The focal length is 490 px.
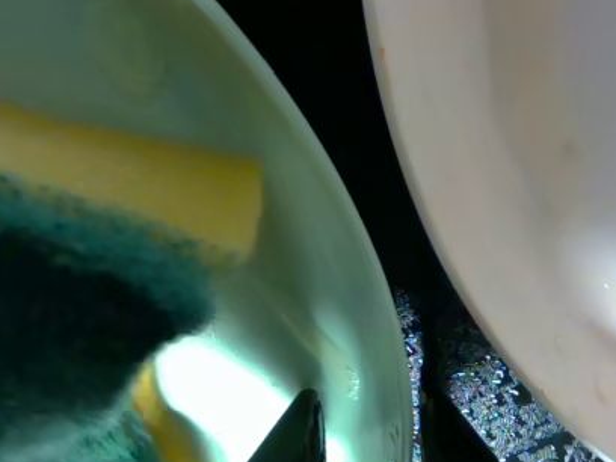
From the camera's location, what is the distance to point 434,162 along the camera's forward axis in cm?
6.5

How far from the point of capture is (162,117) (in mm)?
87

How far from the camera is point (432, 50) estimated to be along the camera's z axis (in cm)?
6.3

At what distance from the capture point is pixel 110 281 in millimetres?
100

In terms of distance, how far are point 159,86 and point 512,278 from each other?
6.5 centimetres

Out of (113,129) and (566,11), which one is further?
(113,129)

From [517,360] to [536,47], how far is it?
0.148ft

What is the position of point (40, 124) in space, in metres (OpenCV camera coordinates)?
(-0.046, -0.018, 0.090)

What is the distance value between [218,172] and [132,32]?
2.6 centimetres

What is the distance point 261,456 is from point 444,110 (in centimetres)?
5.3

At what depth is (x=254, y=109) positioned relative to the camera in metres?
0.082

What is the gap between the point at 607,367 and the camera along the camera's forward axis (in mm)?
74

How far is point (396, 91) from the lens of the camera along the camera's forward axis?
2.43 inches

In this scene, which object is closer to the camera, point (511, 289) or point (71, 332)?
point (511, 289)

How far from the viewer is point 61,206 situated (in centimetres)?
9.5

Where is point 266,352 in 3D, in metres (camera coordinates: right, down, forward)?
(-0.008, 0.024, 0.098)

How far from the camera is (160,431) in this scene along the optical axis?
0.372ft

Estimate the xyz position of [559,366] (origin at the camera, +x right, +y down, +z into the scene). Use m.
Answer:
(0.039, 0.021, 0.072)

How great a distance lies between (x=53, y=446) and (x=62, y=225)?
0.189 feet

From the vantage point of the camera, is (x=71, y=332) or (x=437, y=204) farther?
(x=71, y=332)
